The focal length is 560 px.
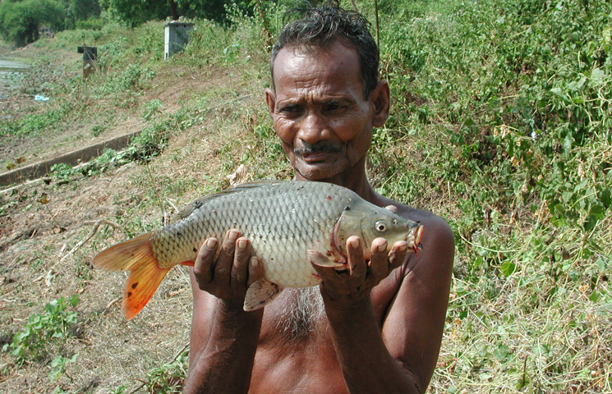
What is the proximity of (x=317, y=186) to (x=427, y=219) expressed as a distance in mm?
705

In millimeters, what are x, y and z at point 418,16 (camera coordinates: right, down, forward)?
(2100, -3364, 10398)

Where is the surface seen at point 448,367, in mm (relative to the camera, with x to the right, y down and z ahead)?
(906, 1080, 3531)

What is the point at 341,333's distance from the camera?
1.76m

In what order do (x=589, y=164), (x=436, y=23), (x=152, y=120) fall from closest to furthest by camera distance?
(x=589, y=164) → (x=436, y=23) → (x=152, y=120)

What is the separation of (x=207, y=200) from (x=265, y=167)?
423 centimetres

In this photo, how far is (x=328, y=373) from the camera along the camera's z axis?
211 cm

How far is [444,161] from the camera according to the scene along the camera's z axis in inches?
199

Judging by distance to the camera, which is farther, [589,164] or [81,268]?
[81,268]

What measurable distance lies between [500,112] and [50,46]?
42691mm

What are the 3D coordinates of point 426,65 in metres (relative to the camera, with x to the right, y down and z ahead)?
(1.36, -1.49, 6.29)

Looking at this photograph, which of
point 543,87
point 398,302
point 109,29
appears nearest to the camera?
point 398,302

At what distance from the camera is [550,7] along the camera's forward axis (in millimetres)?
5758

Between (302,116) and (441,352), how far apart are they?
2.25 metres

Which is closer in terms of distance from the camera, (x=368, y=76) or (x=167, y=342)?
(x=368, y=76)

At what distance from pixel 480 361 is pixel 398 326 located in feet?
5.54

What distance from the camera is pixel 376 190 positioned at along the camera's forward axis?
5336 mm

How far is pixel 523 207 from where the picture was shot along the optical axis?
4418 millimetres

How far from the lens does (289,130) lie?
7.19 ft

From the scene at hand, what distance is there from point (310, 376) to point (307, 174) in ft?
2.53

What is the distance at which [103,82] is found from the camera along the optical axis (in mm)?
15523

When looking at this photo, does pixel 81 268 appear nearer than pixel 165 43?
Yes

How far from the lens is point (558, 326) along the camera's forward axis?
10.6ft
